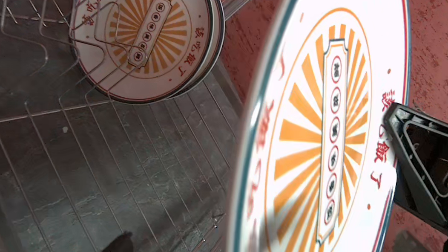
[request] To drag the plate at column 142, row 23 away from the centre of the photo, which way should it be pulled, left or right?
[reply] left
[request] To drag the dish rack at column 12, row 168 away from the centre of the photo, which way should it be pulled, left or right?
[reply] left
[request] If the camera swivels sideways, in which direction, left or right, is the dish rack at column 12, row 168 lost before it is ever centred?
[reply] right
